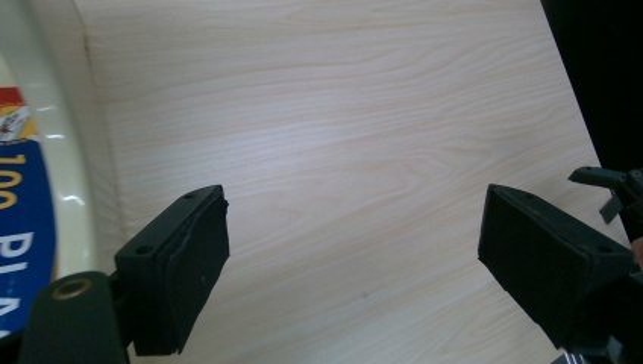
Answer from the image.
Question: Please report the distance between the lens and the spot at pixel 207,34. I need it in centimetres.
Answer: 28.3 cm

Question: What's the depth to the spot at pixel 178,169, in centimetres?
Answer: 25.8 cm

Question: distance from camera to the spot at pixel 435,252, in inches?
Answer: 13.0 in

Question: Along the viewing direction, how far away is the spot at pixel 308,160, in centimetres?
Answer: 29.8 cm

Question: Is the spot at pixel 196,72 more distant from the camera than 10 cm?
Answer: Yep

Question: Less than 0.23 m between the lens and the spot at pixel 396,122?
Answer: Nope

